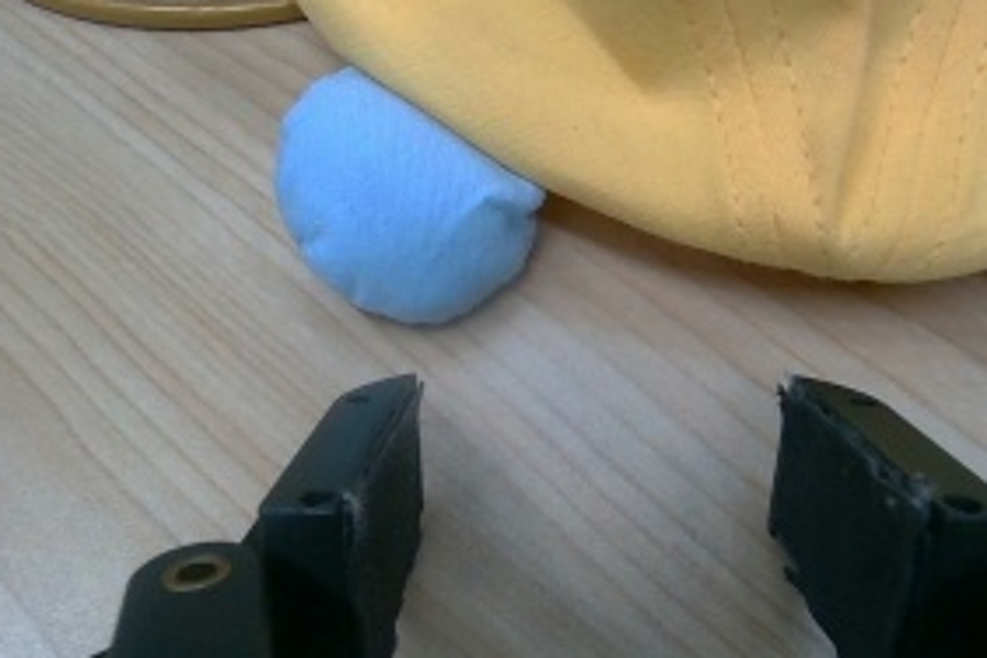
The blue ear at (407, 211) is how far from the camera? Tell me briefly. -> Looking through the camera, the blue ear at (407, 211) is about 11.3 centimetres away.
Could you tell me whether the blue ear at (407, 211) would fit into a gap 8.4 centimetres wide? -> yes
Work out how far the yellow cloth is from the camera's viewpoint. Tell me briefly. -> Measured from the camera, the yellow cloth is 10.6 centimetres away.
